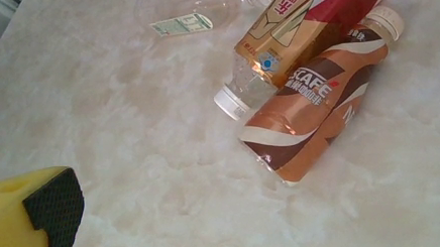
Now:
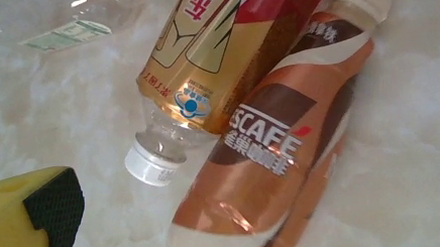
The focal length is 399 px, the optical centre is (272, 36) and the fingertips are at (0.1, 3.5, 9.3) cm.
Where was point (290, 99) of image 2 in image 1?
[329, 66]
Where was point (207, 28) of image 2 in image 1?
[286, 20]
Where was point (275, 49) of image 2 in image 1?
[324, 43]
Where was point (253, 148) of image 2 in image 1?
[302, 87]
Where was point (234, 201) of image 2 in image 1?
[286, 114]
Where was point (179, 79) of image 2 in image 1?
[264, 46]
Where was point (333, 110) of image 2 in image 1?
[355, 78]
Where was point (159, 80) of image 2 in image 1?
[251, 45]
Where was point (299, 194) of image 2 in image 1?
[325, 120]
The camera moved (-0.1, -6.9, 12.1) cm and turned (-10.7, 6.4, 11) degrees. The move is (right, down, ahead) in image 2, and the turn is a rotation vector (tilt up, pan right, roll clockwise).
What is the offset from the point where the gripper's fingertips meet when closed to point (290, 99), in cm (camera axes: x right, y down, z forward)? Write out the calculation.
In image 1: (329, 66)
Lens distortion: small
Corrected for the turn = (329, 66) rotated by (10.7, -6.4, -11) degrees = (282, -15)
Disparity in y = -15 − 99 = -114 px
Pixels from centre = -15 − 36 = -51 px
Depth = (focal length × move down − pixels from centre × move ahead) ÷ disparity = (399 × (-6.9) − (-51) × 12.1) ÷ (-114) = (-2753.1 − (-617.1)) ÷ (-114) = -2136 ÷ (-114) = 18.7 cm
Right of the camera = (x − centre x) × depth ÷ focal length = (290 − 272) × 18.7 ÷ 399 = 0.8 cm
Down from the camera = (y − centre y) × depth ÷ focal length = (99 − 36) × 18.7 ÷ 399 = 3.0 cm
From the fingertips = (right, down, depth) − fingertips = (0.8, 3.0, 18.7) − (0.1, 3.5, 9.3) = (0.7, -0.5, 9.4) cm
Between the fingers? no
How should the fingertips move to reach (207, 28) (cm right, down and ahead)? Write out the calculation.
In image 1: (286, 20)
Lens distortion: small
Corrected for the turn = (286, 20) rotated by (10.7, -6.4, -11) degrees = (231, -54)
Disparity in y = -54 − 28 = -82 px
Pixels from centre = -54 − 36 = -90 px
Depth = (focal length × move down − pixels from centre × move ahead) ÷ disparity = (399 × (-6.9) − (-90) × 12.1) ÷ (-82) = (-2753.1 − (-1089)) ÷ (-82) = -1664.1 ÷ (-82) = 20.3 cm
Right of the camera = (x − centre x) × depth ÷ focal length = (207 − 272) × 20.3 ÷ 399 = -3.3 cm
Down from the camera = (y − centre y) × depth ÷ focal length = (28 − 36) × 20.3 ÷ 399 = -0.4 cm
From the fingertips = (right, down, depth) − fingertips = (-3.3, -0.4, 20.3) − (0.1, 3.5, 9.3) = (-3.4, -3.9, 11.0) cm
Between the fingers? no
